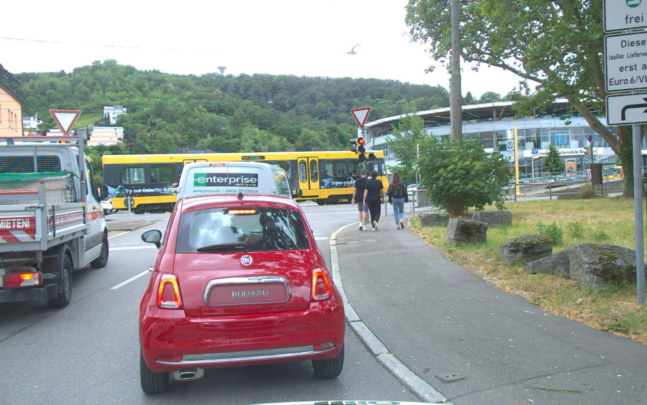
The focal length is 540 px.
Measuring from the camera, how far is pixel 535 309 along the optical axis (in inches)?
249

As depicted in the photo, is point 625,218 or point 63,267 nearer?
point 63,267

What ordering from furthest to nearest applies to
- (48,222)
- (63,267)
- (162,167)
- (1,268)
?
(162,167)
(1,268)
(63,267)
(48,222)

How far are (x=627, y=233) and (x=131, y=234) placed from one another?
1508cm

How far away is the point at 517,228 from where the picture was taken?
46.0ft

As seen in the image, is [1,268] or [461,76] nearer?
[1,268]

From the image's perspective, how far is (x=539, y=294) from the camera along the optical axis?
7.09 m

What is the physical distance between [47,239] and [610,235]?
10768mm

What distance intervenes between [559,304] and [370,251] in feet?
18.7

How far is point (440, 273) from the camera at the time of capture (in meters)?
8.78

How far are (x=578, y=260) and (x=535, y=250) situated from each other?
128 centimetres

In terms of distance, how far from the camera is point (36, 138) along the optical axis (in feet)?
27.9

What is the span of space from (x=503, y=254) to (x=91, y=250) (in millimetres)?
7098

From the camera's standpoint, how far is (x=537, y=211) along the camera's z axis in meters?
19.6

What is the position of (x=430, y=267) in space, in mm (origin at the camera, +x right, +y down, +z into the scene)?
(1765, 1125, 9459)

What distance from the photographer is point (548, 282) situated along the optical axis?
7534mm

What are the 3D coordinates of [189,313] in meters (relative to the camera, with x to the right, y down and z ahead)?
(-0.99, 0.77, 3.85)

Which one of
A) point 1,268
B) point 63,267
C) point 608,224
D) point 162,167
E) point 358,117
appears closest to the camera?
point 63,267

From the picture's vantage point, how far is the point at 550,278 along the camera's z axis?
25.3 ft

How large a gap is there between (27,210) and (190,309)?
5286 mm

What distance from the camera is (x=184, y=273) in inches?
159

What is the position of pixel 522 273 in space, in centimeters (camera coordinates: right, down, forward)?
(294, 108, 828)

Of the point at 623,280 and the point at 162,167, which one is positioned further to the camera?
the point at 162,167
